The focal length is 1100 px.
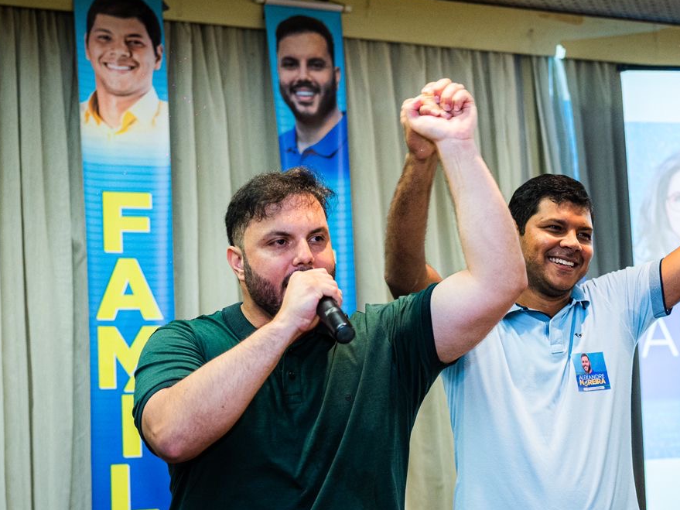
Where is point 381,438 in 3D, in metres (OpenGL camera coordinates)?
(0.07, -0.31, -1.85)

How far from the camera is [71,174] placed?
3356 mm

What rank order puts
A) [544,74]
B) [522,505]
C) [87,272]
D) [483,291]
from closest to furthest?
[483,291] < [522,505] < [87,272] < [544,74]

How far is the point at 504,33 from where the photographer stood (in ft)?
12.7

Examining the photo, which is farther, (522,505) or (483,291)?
(522,505)

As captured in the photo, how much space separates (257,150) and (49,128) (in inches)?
25.3

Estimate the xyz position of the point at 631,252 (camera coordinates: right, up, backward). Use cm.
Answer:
(100, 1, -372)

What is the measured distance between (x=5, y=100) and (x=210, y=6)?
689mm

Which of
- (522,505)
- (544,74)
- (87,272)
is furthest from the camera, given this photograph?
(544,74)

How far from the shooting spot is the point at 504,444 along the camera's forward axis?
230 centimetres

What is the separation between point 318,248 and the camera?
1918 millimetres

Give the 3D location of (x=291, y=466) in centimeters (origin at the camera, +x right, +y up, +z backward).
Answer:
(-8, -34, -179)

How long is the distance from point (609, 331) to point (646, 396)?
133 centimetres

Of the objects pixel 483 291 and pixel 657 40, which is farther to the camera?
pixel 657 40

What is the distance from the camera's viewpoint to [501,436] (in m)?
2.30

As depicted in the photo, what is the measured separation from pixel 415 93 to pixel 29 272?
1438mm

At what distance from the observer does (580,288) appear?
253 cm

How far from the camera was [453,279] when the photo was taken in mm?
1864

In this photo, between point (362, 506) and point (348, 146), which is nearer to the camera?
point (362, 506)

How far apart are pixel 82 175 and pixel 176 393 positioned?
1736 mm

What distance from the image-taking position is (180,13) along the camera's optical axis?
137 inches

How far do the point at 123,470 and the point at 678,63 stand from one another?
96.4 inches

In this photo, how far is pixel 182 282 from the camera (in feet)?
11.3
